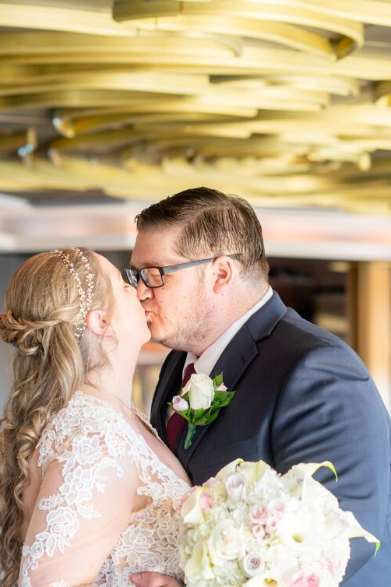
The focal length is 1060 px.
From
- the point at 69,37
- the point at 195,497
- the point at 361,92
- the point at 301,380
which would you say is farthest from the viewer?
the point at 361,92

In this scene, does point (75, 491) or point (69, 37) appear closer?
point (75, 491)

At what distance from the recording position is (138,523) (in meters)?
2.33

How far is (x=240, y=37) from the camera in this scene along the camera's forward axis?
5083 mm

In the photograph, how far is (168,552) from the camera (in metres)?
2.36

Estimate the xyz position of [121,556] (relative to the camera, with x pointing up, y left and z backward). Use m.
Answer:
(-0.58, 0.16, -2.33)

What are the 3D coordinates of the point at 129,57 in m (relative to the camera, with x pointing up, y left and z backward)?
(1.14, 0.32, -5.13)

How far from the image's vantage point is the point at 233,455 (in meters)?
2.52

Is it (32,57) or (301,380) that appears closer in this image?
(301,380)

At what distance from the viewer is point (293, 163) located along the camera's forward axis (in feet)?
27.5

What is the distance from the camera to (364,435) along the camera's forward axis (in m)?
2.35

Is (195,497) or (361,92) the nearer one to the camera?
(195,497)

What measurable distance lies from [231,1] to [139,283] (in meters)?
2.02

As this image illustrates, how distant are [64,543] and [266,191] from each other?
289 inches

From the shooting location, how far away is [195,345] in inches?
110

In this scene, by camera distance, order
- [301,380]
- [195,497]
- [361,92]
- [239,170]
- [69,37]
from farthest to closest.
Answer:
1. [239,170]
2. [361,92]
3. [69,37]
4. [301,380]
5. [195,497]

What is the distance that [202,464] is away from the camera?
2602 mm

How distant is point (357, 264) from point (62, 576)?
10529 mm

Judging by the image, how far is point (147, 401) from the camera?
41.2 feet

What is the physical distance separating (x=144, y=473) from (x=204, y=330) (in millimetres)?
536

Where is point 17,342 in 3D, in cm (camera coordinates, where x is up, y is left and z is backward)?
(-11, 40, -239)

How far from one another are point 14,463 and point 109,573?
0.32 metres

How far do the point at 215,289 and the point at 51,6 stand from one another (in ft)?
8.01
